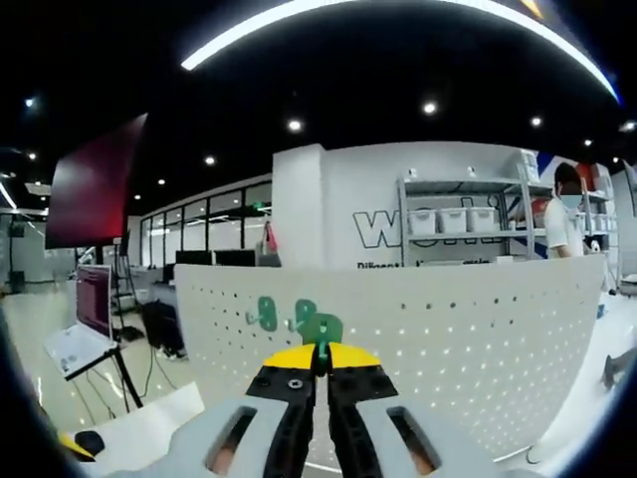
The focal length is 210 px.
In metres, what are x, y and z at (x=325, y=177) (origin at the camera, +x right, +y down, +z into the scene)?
(0.051, -0.925, 2.732)

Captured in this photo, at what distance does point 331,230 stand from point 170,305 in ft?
7.364

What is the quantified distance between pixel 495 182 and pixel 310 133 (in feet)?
8.561

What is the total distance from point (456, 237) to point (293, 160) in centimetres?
222.1

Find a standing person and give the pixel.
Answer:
(563, 219)

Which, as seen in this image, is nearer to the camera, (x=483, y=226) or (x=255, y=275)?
(x=255, y=275)

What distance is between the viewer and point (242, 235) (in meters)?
3.757

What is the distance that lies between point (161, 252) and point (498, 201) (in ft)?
23.986

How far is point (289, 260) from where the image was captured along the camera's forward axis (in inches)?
104.39

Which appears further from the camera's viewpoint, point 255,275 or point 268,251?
point 268,251

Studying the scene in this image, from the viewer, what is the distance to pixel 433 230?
1.863 meters

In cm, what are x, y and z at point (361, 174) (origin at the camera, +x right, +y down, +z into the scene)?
(52.8, -95.5, 265.9)

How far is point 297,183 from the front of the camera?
2.653 meters

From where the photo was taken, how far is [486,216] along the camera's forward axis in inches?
63.08

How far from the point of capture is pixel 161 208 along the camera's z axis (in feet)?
16.007

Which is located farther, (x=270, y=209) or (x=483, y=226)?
(x=270, y=209)

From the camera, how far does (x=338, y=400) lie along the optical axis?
58 mm

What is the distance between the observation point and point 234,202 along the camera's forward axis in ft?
12.702
